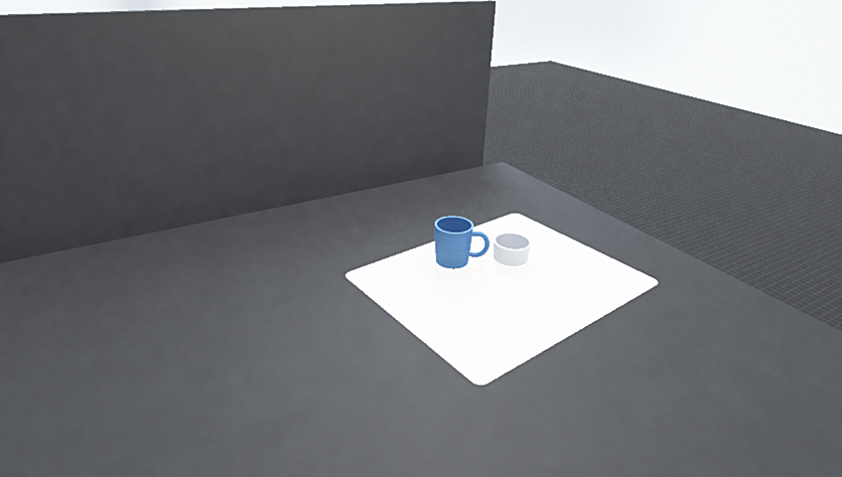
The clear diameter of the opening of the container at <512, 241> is 6.6 cm.
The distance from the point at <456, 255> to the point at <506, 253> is 9.9 cm.
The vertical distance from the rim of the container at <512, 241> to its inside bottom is 3.4 cm.
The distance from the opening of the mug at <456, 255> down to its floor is 7.1 cm.
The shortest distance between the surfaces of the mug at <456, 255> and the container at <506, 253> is 2.0 cm.
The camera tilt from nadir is 62°.
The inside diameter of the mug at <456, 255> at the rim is 6.5 cm.
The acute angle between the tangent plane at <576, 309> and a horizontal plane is 0°.
